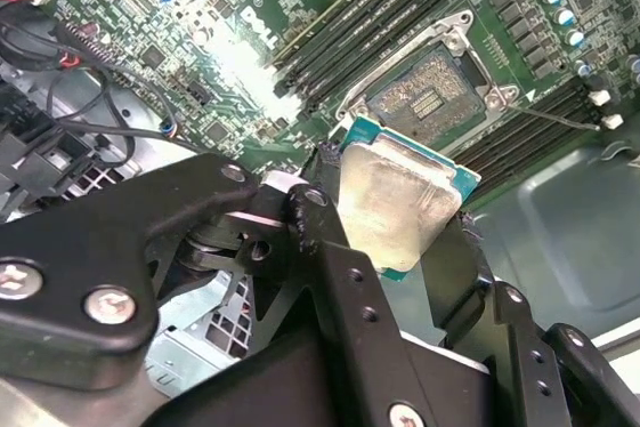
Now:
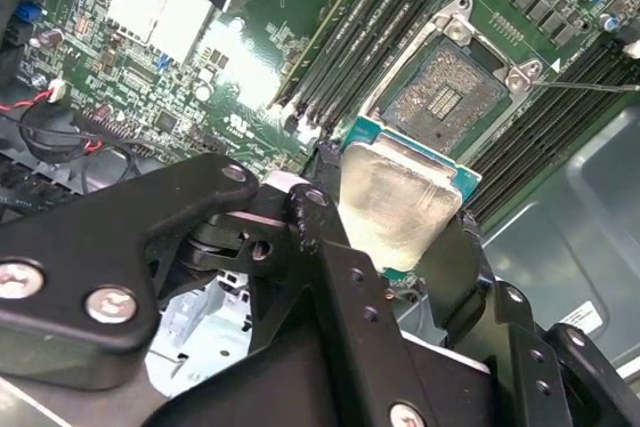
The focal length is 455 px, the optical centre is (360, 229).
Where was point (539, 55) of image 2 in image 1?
[518, 82]
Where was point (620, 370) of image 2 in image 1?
hidden
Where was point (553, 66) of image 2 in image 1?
[528, 95]
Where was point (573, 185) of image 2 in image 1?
[522, 206]
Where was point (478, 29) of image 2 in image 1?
[472, 44]
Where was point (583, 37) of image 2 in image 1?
[558, 76]
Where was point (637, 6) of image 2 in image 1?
[607, 60]
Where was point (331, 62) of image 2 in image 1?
[332, 40]
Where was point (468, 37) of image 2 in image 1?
[462, 49]
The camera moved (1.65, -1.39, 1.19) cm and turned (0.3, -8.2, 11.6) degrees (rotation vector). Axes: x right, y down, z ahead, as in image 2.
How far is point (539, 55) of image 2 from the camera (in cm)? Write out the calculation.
Same point in image 1: (518, 82)
Lens distortion: small
Without the rotation = (518, 82) rotated by (-0.3, 8.2, -11.6) degrees = (559, 39)
Disparity in x = 559 - 539 = 20 px
Pixels from centre = 559 - 360 = 199 px
Depth = (focal length · move right - pixels from centre · move ahead) / disparity = (455 · 1.65 - 199 · 1.19) / 20 = (750.75 - 236.81) / 20 = 513.94 / 20 = 25.7 cm
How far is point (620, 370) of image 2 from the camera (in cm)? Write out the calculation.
Same point in image 1: hidden, so can't triangulate
Depth by eye ≈ 18.7 cm
